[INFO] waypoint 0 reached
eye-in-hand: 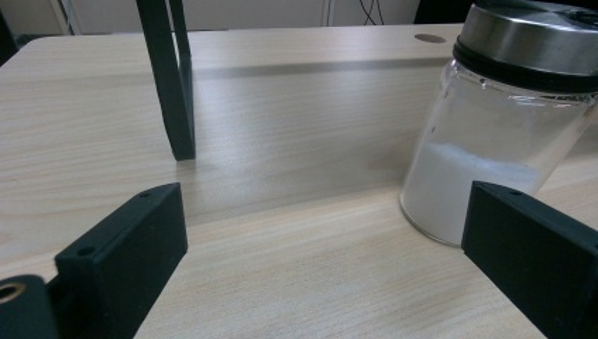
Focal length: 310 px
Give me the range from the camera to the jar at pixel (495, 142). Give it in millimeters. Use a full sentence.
The distance from the camera to the jar at pixel (495, 142) comes out to 166 mm.
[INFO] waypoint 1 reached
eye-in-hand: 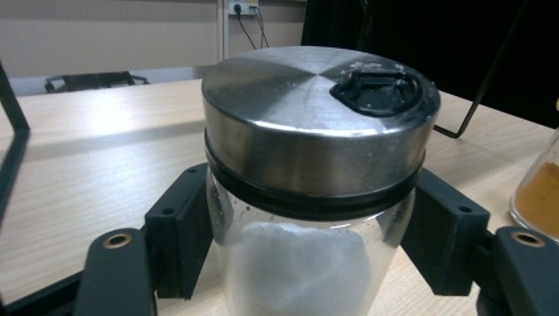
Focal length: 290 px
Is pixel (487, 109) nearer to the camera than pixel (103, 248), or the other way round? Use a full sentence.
Measured from the camera, the closer of pixel (103, 248) and pixel (487, 109) is pixel (103, 248).
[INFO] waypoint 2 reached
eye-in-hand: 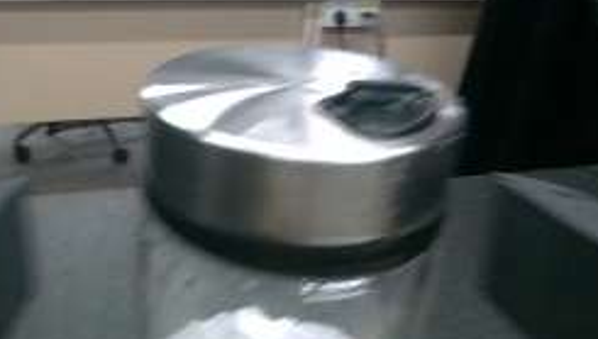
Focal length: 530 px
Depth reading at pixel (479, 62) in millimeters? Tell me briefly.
From the lens, pixel (479, 62) is about 1406 mm away.
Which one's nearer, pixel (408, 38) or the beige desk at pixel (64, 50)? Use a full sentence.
Comparing pixel (408, 38) and the beige desk at pixel (64, 50), the smaller distance from the camera belongs to the beige desk at pixel (64, 50).
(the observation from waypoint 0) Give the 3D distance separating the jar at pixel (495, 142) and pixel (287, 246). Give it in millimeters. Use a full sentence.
From the jar at pixel (495, 142) to pixel (287, 246) it is 137 mm.
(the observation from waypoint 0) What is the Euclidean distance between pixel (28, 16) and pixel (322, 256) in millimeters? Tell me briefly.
Between pixel (28, 16) and pixel (322, 256), the distance is 1640 mm.
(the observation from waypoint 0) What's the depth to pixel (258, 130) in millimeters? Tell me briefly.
Pixel (258, 130) lies at roughly 309 mm from the camera.
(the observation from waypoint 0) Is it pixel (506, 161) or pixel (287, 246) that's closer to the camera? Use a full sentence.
Comparing pixel (506, 161) and pixel (287, 246), the smaller distance from the camera belongs to pixel (506, 161).
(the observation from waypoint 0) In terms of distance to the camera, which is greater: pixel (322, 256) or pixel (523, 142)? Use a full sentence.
Looking at pixel (322, 256) and pixel (523, 142), the one further back is pixel (322, 256).
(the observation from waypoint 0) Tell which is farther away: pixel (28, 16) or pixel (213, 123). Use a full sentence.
Of pixel (28, 16) and pixel (213, 123), the more distant from the viewpoint is pixel (28, 16).
